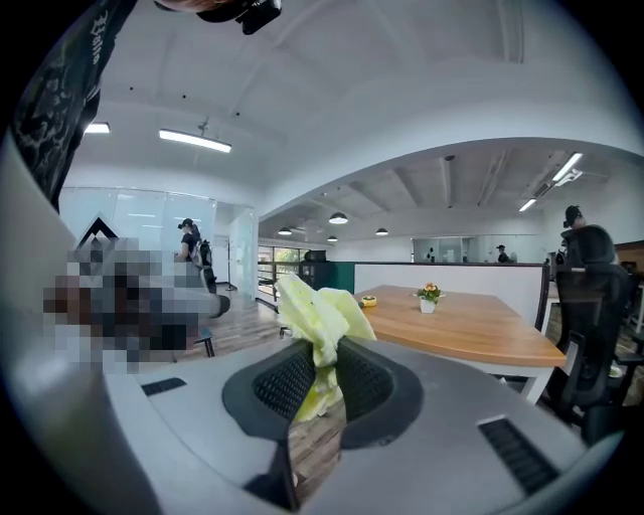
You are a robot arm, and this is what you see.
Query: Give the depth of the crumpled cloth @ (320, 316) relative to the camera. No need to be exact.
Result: 0.1 m
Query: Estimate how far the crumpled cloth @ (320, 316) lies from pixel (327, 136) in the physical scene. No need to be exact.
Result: 3.0 m
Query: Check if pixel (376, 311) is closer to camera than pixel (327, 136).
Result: yes
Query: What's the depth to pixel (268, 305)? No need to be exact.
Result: 3.3 m
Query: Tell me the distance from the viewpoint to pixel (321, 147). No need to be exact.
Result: 2.3 m
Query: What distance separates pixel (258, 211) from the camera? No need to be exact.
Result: 3.7 m
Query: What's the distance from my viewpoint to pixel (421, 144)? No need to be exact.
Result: 1.2 m
